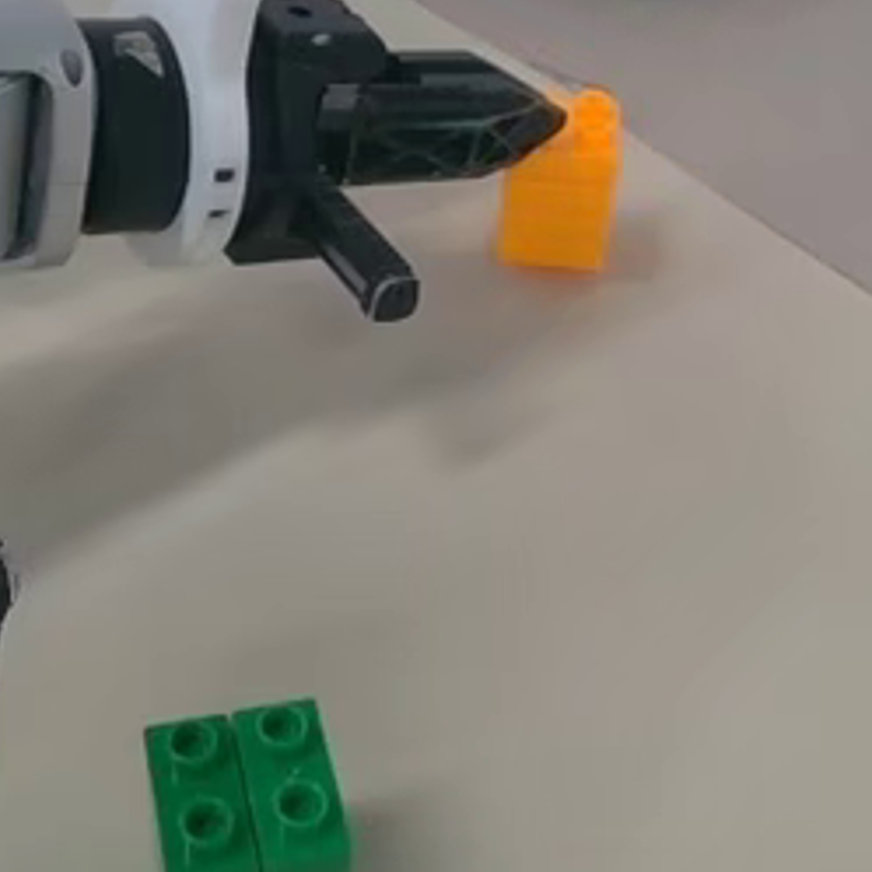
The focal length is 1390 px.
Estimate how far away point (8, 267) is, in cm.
30.1
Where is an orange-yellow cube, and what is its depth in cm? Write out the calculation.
Pixel: (562, 190)
Edge pixels: (551, 267), (572, 104)
Size in the image = √((572 − 551)² + (267 − 104)²) = 164 px
True size ≈ 4.6 cm
Distance = focal length × true size ÷ size in the image = 1390 × 4.6 ÷ 164 = 39.0 cm
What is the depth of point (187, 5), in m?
0.30
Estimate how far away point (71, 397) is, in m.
0.35
